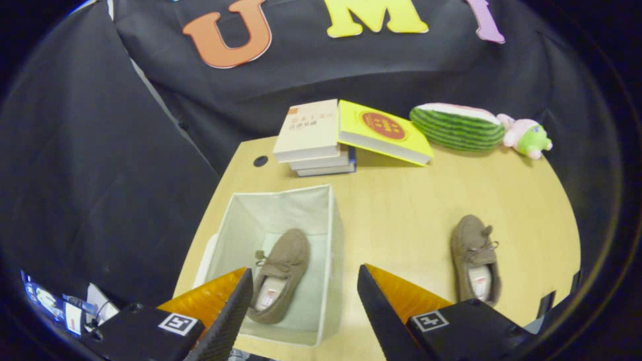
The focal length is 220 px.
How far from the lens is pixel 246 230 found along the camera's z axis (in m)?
0.412

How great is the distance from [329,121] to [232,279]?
0.567 meters

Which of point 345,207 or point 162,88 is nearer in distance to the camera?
point 345,207

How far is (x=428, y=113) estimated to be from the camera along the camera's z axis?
553mm

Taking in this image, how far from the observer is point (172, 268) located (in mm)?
783

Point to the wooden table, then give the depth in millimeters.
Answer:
(401, 208), 479 millimeters

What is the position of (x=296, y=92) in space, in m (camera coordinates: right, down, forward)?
(-0.087, -0.380, 0.750)

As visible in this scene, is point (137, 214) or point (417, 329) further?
point (137, 214)

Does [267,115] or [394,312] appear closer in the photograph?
[394,312]

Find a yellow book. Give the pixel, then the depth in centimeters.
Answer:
[385, 129], 55.5 centimeters

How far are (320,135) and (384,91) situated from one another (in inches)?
15.37

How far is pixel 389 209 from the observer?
487 mm

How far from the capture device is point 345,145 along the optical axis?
0.555 m

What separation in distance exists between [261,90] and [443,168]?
697 millimetres

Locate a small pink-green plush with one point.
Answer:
(527, 136)

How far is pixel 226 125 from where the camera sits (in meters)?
0.864

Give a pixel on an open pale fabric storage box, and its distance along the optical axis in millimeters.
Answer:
(329, 262), 257 millimeters

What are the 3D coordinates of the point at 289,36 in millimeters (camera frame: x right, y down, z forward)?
(-93, -569, 579)

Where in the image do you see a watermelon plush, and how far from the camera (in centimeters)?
(458, 126), 49.7 centimeters

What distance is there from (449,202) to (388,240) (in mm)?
193

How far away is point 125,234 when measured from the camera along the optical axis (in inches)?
23.31

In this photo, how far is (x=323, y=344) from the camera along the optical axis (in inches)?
11.31
